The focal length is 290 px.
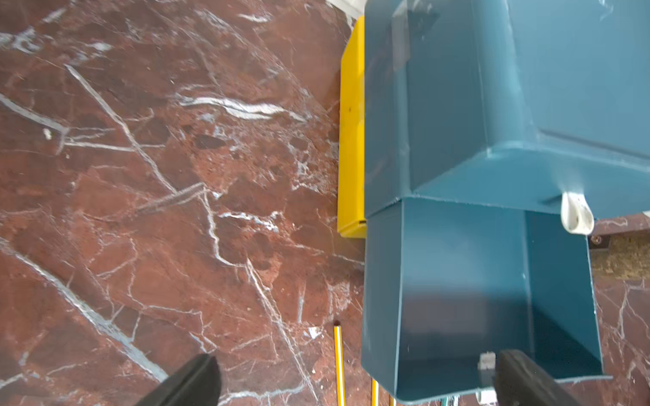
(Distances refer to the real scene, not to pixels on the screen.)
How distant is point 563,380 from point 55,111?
0.448 m

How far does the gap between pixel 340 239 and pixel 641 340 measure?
0.516m

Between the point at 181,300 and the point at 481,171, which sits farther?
the point at 181,300

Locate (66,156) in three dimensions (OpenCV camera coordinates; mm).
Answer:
(-217, -37, 271)

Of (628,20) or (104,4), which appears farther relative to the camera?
(104,4)

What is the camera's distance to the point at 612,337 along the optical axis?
15.27 inches

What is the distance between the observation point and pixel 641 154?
0.424 feet

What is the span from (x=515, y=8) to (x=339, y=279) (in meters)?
0.251

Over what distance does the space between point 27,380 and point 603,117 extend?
0.397 meters

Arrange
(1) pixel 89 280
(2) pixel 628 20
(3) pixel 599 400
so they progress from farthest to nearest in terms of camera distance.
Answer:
1. (3) pixel 599 400
2. (1) pixel 89 280
3. (2) pixel 628 20

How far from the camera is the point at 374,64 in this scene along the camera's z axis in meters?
0.243

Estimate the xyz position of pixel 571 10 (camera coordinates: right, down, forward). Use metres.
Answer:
(0.131, -0.096, 0.139)

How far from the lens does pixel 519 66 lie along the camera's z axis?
0.118m

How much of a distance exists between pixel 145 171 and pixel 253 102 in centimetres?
12.1

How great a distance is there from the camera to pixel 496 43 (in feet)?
0.386

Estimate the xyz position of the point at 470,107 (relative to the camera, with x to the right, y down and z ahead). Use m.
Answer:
(0.066, -0.040, 0.124)

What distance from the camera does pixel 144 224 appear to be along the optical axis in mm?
273

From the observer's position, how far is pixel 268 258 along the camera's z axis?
29.2 cm

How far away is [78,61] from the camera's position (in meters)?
0.291

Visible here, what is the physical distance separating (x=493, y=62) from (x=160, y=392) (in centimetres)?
15.8

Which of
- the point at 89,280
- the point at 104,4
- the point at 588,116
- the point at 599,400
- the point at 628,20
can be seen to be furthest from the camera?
the point at 599,400

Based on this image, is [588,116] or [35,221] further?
[35,221]

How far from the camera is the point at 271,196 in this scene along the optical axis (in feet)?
1.004
